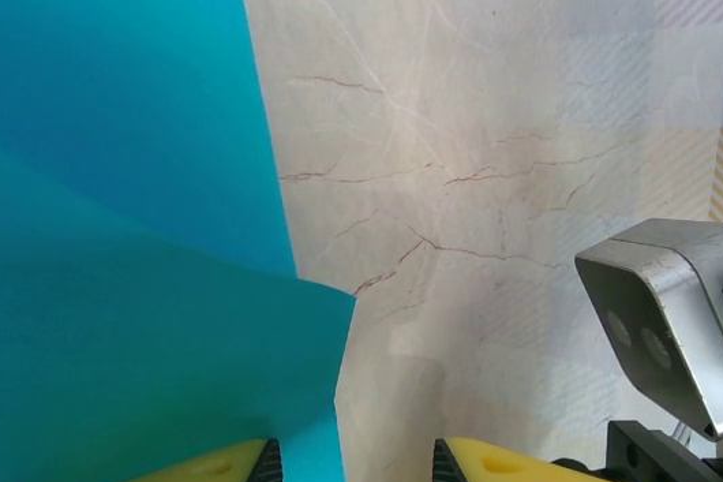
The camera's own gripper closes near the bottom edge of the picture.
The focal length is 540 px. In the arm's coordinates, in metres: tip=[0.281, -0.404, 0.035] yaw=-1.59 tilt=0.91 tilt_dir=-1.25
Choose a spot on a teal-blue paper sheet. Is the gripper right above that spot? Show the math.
Teal-blue paper sheet: at (123, 325)
Going straight down, the gripper lands at: (293, 437)
Offset right in the image ≈ -0.031 m
Offset up in the image ≈ 0.030 m
Image right, in the arm's axes = (cos(yaw), sin(yaw)) = (cos(-1.59), sin(-1.59)) = (-0.019, -1.000)
Image up, in the arm's axes = (-sin(yaw), cos(yaw)) = (1.000, -0.019)
Move = offset right × image right + offset up × image up = -0.031 × (-0.019, -1.000) + 0.030 × (1.000, -0.019) = (0.031, 0.030) m
Goal = tip + move = (0.281, -0.404) + (0.031, 0.030) = (0.312, -0.374) m
Distance to move = √(0.031² + 0.030²) = 0.043 m
Lined up (within 0.02 m)? 0.043 ≥ 0.02, so no
